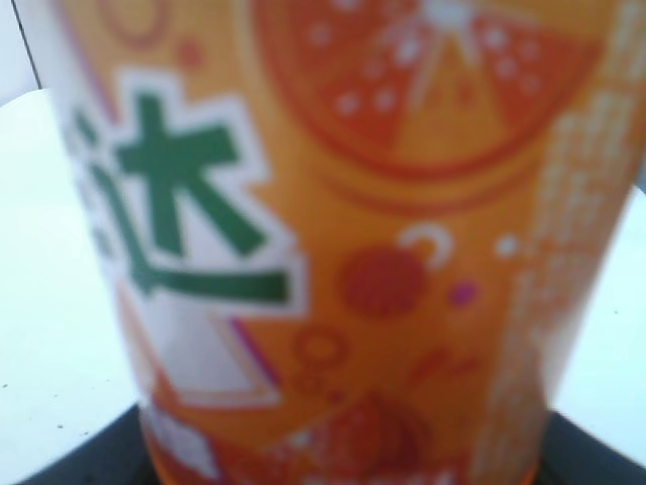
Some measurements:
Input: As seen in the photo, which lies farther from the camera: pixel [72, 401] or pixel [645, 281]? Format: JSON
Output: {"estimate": "pixel [645, 281]"}
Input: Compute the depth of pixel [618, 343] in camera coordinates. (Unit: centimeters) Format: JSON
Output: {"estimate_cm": 23.1}
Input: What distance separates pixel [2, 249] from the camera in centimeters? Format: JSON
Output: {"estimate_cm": 31.6}
